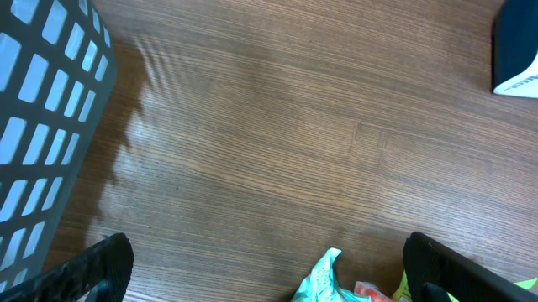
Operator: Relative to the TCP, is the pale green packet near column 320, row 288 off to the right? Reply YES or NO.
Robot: YES
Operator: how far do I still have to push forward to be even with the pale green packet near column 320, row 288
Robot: The pale green packet near column 320, row 288: 3.9 inches.
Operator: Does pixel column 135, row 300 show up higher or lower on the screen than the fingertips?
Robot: In the 2D image, pixel column 135, row 300 appears lower than the fingertips.
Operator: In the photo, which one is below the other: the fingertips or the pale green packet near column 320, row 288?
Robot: In the photo, the pale green packet near column 320, row 288 is below the fingertips.
